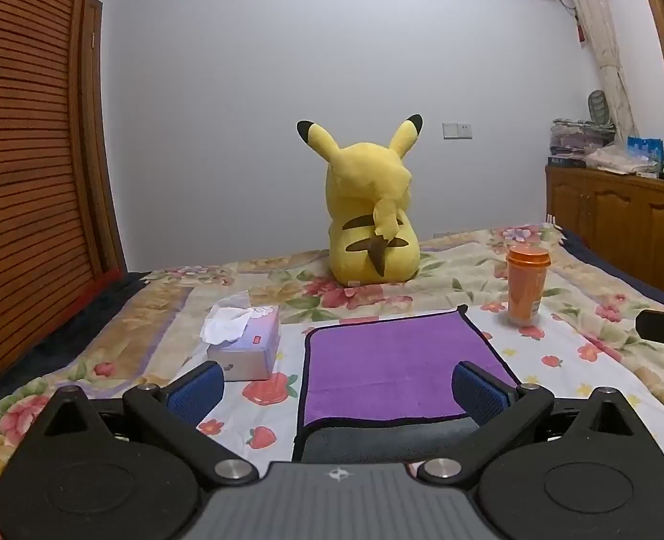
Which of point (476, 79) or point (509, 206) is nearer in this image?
point (476, 79)

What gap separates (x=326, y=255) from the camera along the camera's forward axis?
1115 millimetres

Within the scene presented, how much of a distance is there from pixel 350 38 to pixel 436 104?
23.10 inches

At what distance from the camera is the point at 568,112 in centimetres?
168.5

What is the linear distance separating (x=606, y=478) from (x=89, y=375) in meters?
0.680

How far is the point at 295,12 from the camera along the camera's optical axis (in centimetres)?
152.2

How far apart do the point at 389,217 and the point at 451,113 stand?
1277 mm

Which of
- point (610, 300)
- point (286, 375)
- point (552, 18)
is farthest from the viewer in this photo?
point (552, 18)

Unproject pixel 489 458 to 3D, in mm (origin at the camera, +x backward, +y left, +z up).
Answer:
(-59, -32, -38)

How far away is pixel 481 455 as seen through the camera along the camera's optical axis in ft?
0.198

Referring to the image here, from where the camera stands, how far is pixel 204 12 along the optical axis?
1.478 m

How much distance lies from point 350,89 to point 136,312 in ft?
4.908

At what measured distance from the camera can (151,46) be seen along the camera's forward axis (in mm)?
1511

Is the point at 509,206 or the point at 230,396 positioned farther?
the point at 509,206

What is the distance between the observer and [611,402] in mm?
70

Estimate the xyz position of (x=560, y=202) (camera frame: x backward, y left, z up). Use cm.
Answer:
(-172.5, -131.9, 40.7)

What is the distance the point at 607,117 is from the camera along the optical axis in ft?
4.909

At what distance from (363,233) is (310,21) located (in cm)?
142.7

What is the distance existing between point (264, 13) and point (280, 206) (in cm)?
110.1

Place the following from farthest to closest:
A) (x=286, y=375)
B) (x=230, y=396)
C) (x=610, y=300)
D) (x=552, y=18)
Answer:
(x=552, y=18) → (x=610, y=300) → (x=286, y=375) → (x=230, y=396)

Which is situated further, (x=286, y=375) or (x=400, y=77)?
(x=400, y=77)

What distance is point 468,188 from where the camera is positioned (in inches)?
73.25

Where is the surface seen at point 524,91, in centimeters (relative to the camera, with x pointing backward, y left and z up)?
(-166.7, -111.8, 105.8)
